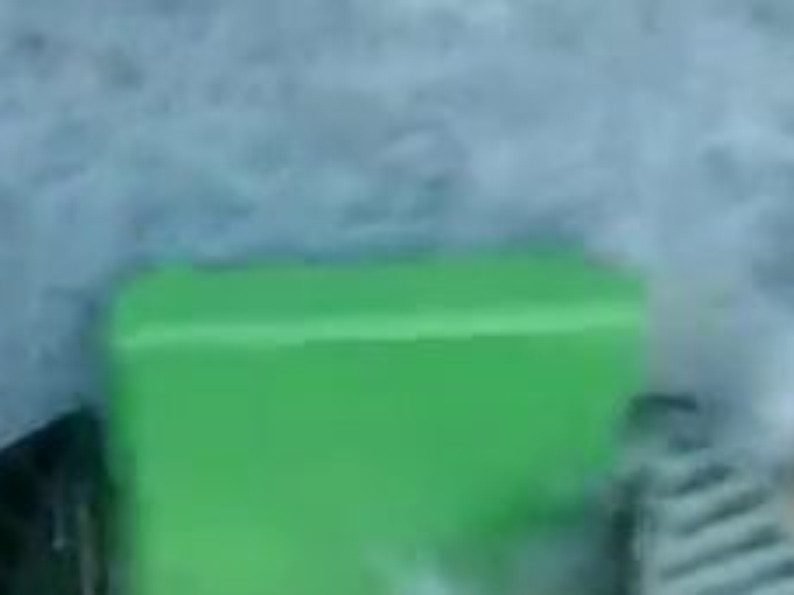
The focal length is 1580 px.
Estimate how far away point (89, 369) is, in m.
0.11
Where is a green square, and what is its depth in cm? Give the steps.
Position in the image: (327, 432)
Opposite edges: (118, 485), (600, 469)
Span in pixels = sqrt((600 - 118)^2 + (485 - 469)^2) = 482 px
Actual span ≈ 3.3 cm
Distance = focal length * actual span / span in pixels = 1580 * 3.3 / 482 = 10.8 cm
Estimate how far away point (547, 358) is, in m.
0.10
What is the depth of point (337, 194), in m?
0.10
